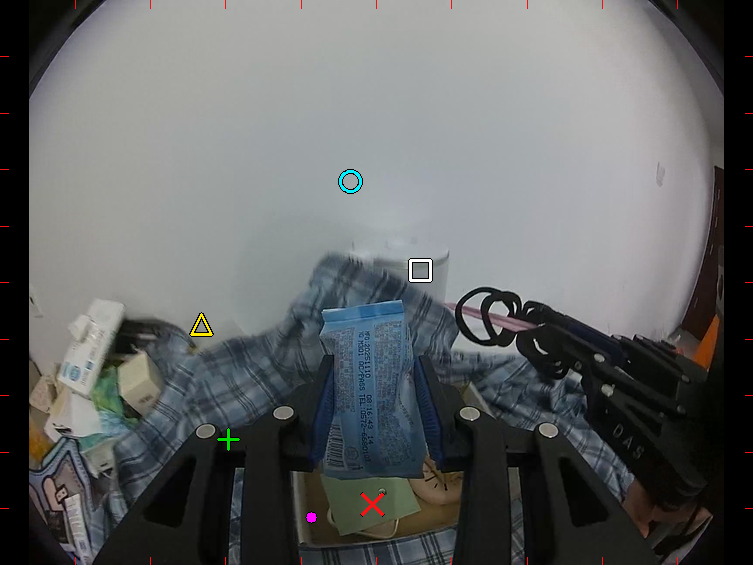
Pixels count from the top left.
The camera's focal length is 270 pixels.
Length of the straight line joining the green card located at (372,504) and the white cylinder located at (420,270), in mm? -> 263 millimeters
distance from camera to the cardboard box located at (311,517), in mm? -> 200 millimeters
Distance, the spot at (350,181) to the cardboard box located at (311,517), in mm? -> 433 millimeters
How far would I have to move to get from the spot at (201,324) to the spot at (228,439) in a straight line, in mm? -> 441 millimeters
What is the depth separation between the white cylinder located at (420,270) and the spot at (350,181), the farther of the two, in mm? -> 59 millimeters
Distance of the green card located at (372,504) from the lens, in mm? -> 202 millimeters
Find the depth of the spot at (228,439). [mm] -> 66 millimeters
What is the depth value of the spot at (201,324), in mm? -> 412 millimeters
